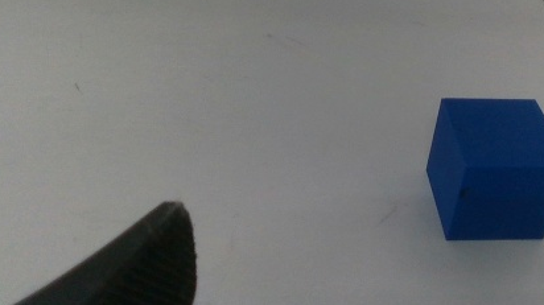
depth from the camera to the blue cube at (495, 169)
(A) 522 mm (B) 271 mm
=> (B) 271 mm
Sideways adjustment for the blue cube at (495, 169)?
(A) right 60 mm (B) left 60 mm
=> (A) right 60 mm
